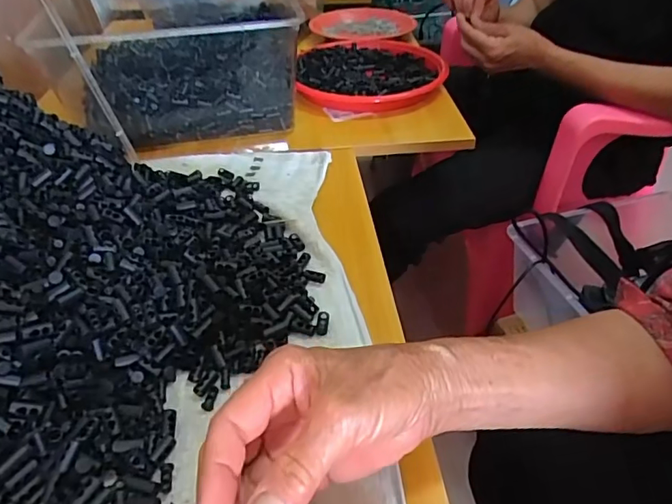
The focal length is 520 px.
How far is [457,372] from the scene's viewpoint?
0.29 m

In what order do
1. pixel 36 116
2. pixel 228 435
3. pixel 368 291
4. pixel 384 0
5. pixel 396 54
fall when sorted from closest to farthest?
1. pixel 228 435
2. pixel 36 116
3. pixel 368 291
4. pixel 396 54
5. pixel 384 0

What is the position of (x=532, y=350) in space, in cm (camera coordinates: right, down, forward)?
(12.2, 6.1, 31.5)

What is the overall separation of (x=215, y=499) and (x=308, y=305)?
199 mm

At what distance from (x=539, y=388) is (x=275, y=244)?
25.8 cm

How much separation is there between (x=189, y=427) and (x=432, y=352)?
6.83 inches

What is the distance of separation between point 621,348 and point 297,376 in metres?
0.22

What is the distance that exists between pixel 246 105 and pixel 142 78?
0.723 feet

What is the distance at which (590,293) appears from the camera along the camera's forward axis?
0.71m

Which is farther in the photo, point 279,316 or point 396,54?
point 396,54

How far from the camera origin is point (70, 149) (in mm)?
462

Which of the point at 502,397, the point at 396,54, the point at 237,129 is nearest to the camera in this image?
the point at 502,397

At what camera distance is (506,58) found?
0.71 m

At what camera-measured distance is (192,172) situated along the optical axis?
59.3 cm

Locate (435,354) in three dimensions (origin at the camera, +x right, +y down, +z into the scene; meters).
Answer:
(0.056, 0.057, 0.288)

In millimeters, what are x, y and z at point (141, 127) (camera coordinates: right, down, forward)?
(-228, -147, 615)

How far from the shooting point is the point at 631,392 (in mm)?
327

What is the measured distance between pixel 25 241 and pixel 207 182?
0.20 meters

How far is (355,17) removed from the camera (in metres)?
0.96

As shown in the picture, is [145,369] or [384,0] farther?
[384,0]

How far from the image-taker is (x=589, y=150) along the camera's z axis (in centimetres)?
70.4

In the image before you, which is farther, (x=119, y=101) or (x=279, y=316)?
(x=119, y=101)

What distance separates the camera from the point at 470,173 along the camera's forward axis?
2.463 ft
